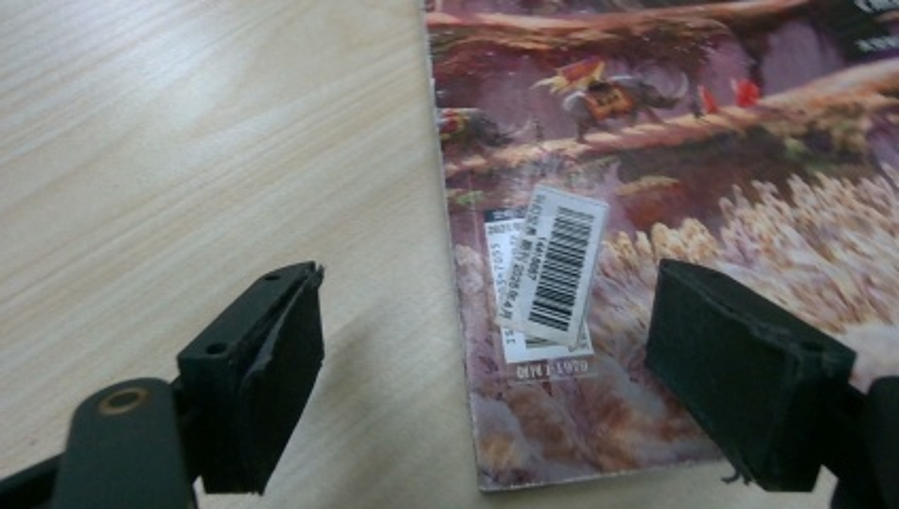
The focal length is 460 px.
Operator: open gripper how much for the barcode sticker at (543, 293)? Use millimeters. Just the number.
Robot: 20
Operator: how far is the barcode label at (526, 348) from the barcode sticker at (543, 293) in real life
Use millimeters. Just the number.
Robot: 15
Operator: Compute the depth of the barcode sticker at (543, 293) in camera coordinates. Use millimeters. Just the number.
Robot: 115
